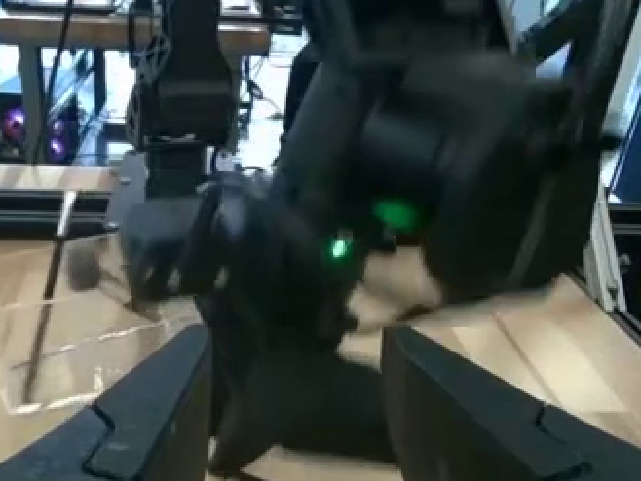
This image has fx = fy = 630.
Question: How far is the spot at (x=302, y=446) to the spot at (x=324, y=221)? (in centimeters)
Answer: about 8.4 centimeters

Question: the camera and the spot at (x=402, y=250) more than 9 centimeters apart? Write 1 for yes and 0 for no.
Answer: 1

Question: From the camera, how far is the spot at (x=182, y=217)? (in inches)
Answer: about 10.7 inches

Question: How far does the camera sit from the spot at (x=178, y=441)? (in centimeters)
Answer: about 7.4 centimeters

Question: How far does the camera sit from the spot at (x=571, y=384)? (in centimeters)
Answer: about 46.6 centimeters

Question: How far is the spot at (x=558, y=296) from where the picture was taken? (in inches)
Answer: about 22.7 inches

